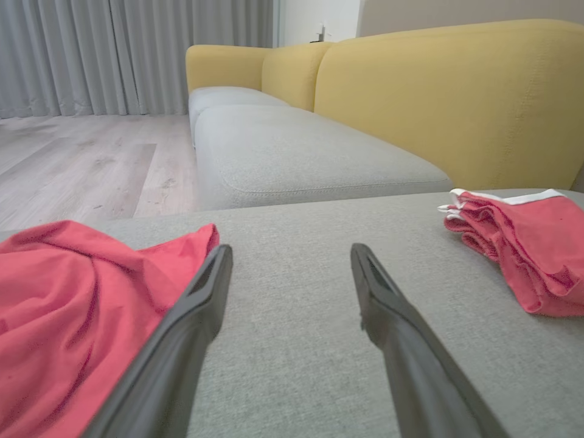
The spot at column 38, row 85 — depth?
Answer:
Roughly 2789 millimetres
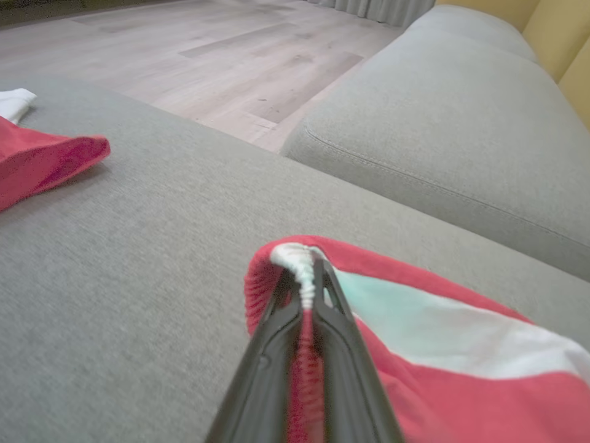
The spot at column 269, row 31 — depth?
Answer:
Roughly 2095 millimetres
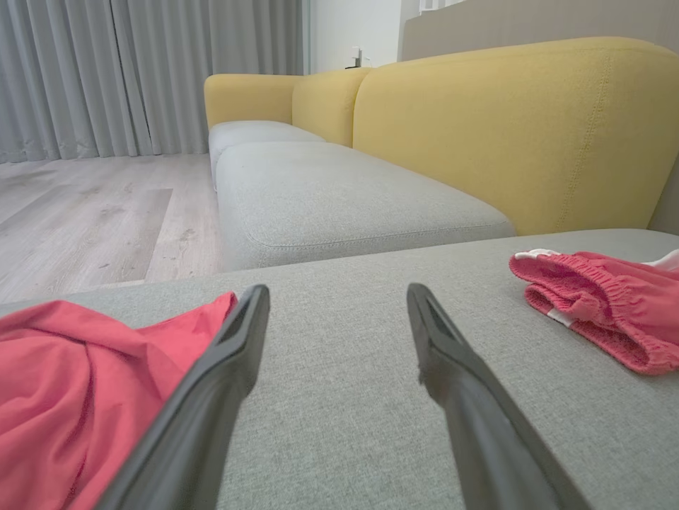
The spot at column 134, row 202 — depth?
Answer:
Roughly 1839 millimetres
